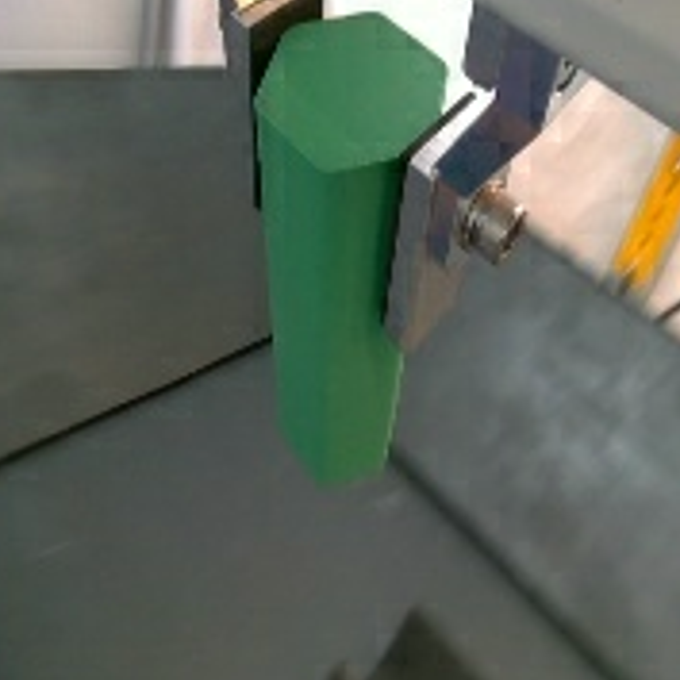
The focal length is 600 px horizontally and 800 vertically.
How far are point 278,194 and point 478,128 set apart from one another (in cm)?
4.4

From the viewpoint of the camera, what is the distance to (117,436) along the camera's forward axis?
46.5 cm

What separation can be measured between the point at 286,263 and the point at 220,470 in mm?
358

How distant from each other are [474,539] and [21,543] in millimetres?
348

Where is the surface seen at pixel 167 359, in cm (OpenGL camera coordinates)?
(-14.9, -1.3, -51.2)

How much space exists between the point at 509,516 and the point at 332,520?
147 millimetres

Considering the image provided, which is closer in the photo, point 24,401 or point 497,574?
point 24,401

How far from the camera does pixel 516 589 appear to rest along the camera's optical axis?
488 millimetres

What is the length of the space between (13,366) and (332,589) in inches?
10.24

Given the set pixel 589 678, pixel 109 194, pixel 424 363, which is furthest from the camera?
pixel 424 363

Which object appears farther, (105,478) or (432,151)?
(105,478)

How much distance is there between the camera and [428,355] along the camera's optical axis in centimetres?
56.2

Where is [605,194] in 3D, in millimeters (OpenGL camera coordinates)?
(264, 109, -618)

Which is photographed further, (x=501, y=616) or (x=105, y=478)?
(x=501, y=616)

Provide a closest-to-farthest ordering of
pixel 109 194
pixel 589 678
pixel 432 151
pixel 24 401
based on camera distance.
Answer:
1. pixel 432 151
2. pixel 24 401
3. pixel 589 678
4. pixel 109 194

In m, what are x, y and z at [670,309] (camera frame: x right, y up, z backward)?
(0.322, 0.022, -0.605)

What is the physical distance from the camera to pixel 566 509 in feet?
1.616

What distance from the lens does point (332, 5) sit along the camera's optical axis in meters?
0.771

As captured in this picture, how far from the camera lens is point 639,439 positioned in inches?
19.54

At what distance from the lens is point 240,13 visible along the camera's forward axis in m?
0.126

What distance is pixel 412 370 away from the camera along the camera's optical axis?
1.840ft

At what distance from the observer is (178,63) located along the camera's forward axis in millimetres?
995

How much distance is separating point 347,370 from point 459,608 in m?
0.352
